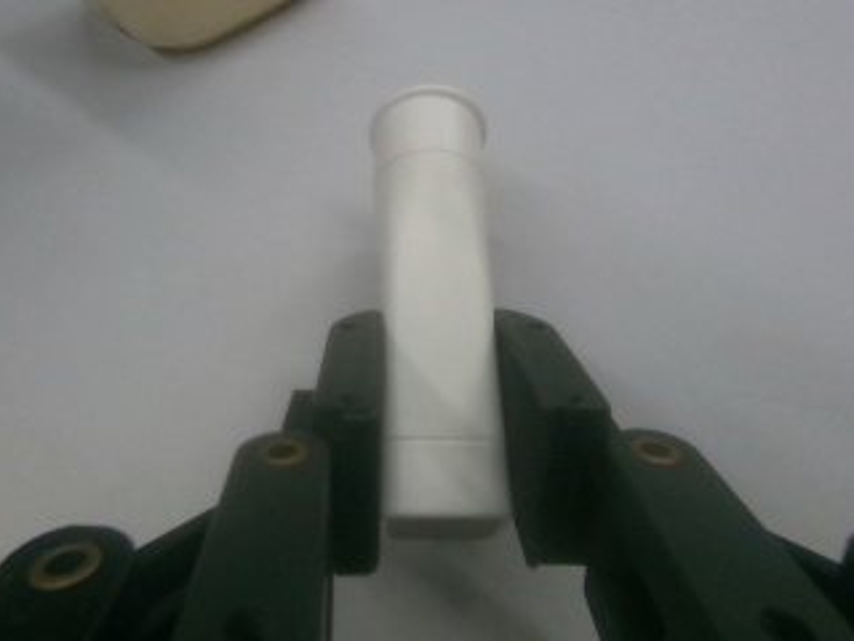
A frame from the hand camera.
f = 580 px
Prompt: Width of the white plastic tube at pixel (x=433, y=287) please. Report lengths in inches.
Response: 0.6 in

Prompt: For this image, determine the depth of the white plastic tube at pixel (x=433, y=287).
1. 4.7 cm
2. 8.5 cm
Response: 2. 8.5 cm

